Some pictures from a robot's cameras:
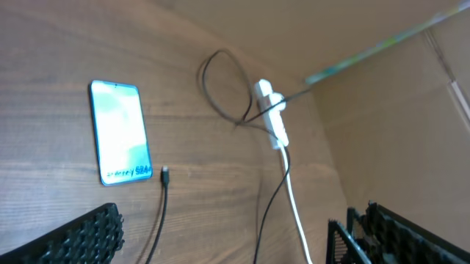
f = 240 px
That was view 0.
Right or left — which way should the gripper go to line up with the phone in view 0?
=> Left
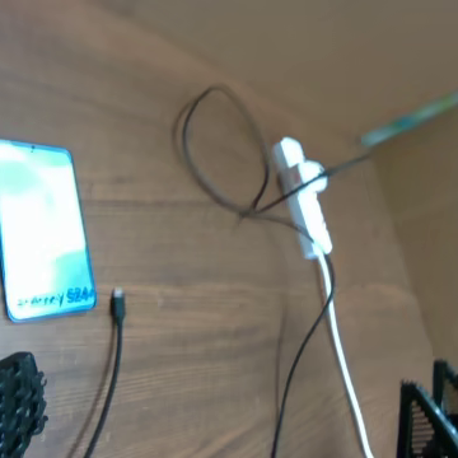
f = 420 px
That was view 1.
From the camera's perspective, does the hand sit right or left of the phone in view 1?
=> Right
